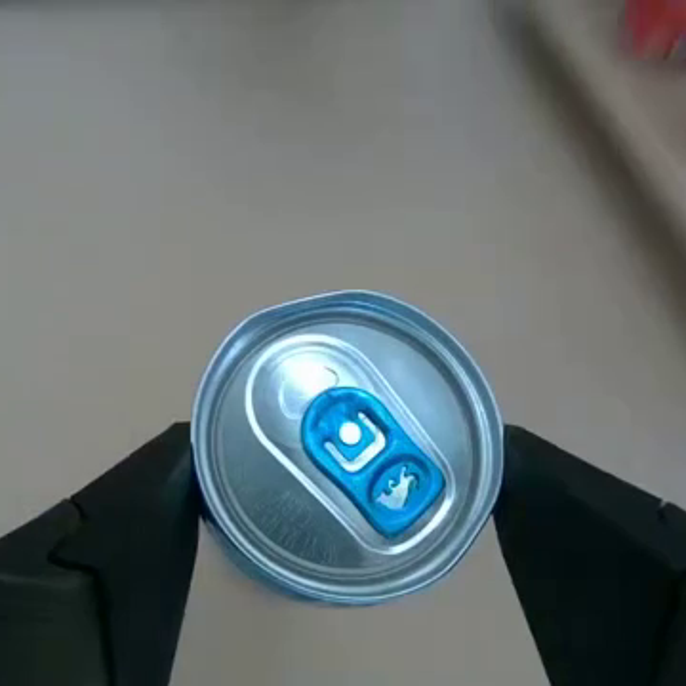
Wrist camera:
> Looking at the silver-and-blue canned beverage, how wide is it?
approx. 1.9 in
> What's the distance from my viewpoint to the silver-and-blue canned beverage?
approx. 3.7 in
